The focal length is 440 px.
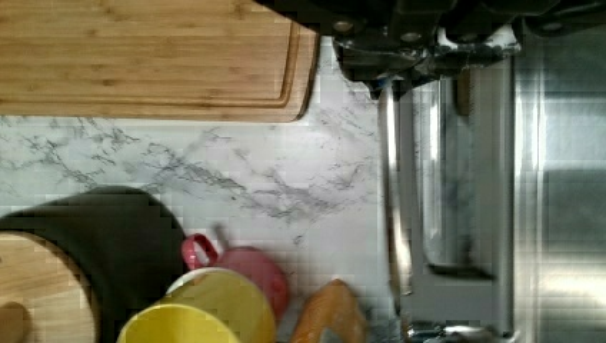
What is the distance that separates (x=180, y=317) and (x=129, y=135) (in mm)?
231

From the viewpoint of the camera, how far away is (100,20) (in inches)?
18.02

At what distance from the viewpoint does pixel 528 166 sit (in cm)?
22.1

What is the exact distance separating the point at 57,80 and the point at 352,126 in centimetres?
32.1

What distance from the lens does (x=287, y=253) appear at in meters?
0.471

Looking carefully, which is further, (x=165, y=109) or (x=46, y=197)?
(x=46, y=197)

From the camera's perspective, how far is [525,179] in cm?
22.2

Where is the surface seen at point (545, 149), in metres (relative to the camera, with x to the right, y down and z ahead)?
(0.116, -0.009, 0.218)

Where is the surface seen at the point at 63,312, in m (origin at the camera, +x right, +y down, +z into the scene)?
(-0.194, 0.114, 0.348)

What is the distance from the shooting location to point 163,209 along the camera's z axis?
48.6 cm

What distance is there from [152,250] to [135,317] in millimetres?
121

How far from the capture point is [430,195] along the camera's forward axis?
0.390 metres

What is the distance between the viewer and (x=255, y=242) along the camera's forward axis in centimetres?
47.7

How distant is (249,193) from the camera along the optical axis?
0.471m

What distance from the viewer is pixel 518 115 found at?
0.218 metres

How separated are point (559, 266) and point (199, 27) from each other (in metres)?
0.370

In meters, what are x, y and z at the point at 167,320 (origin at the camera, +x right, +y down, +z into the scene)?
(-0.109, 0.119, 0.341)

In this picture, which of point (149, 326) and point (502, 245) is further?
point (149, 326)

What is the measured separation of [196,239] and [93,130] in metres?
0.183

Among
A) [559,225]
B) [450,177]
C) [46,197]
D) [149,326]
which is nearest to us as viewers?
[559,225]

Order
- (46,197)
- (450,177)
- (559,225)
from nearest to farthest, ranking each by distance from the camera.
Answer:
(559,225), (450,177), (46,197)

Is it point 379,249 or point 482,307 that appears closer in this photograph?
point 482,307

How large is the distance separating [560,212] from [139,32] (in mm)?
410
